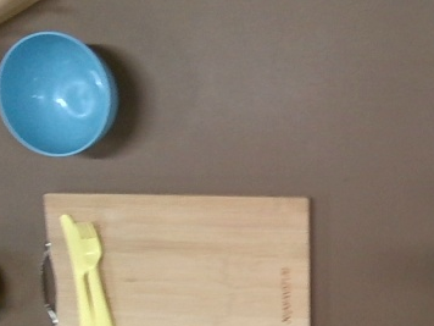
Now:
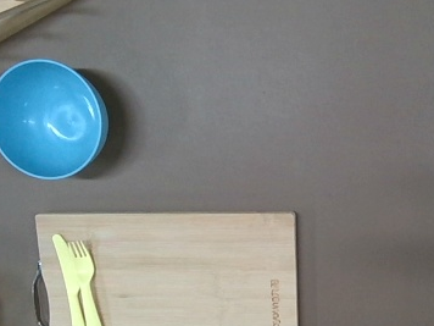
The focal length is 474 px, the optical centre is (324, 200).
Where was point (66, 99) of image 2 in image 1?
[76, 74]
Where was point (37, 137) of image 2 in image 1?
[46, 113]
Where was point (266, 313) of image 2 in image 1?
[276, 303]
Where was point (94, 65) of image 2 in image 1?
[105, 40]
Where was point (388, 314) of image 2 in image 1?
[406, 309]
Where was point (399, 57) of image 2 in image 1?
[423, 33]
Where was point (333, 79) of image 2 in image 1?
[352, 56]
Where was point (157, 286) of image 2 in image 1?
[165, 271]
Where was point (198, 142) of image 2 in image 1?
[209, 121]
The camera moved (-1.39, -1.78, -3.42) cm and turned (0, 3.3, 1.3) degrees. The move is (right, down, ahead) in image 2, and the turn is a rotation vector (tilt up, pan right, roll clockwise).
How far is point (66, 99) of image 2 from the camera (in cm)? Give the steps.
In image 1: (76, 74)
Lens distortion: small
Without the rotation = (76, 74) rotated by (0, -3.3, -1.3) degrees = (37, 76)
Shift in x = 37 − 66 = -29 px
Pixels from centre = 37 − 324 = -287 px
Depth = (focal length × move right − pixels from centre × move ahead) / shift = (474 × (-1.39) − (-287) × (-3.42)) / (-29) = (-658.86 − 981.54) / (-29) = -1640.4 / (-29) = 56.6 cm
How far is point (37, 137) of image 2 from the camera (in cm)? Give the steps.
In image 1: (46, 113)
Lens distortion: small
Without the rotation = (46, 113) rotated by (0, -3.3, -1.3) degrees = (6, 117)
Shift in x = 6 − 37 = -31 px
Pixels from centre = 6 − 324 = -318 px
Depth = (focal length × move right − pixels from centre × move ahead) / shift = (474 × (-1.39) − (-318) × (-3.42)) / (-31) = (-658.86 − 1087.56) / (-31) = -1746.42 / (-31) = 56.3 cm
